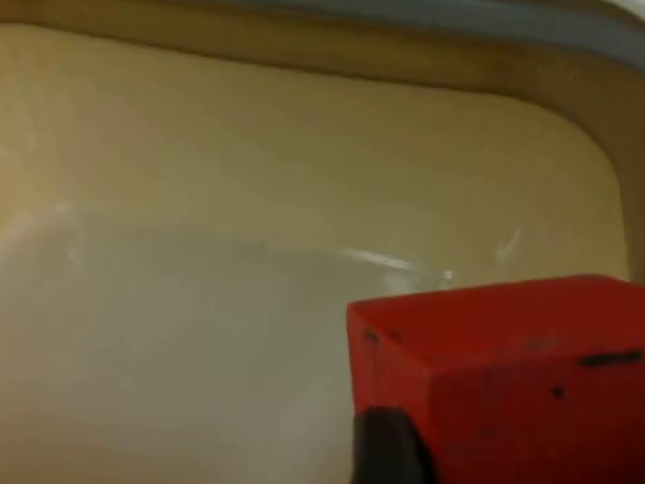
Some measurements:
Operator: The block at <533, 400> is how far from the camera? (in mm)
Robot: 102 mm
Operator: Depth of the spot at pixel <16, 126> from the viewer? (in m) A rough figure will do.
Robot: 0.43 m
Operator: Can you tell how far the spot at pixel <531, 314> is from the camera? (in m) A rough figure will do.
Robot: 0.12 m
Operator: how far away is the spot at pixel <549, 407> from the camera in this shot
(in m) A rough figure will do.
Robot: 0.10 m
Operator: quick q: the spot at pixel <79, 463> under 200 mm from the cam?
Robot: no
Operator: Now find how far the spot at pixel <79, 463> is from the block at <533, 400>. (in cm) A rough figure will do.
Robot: 32 cm
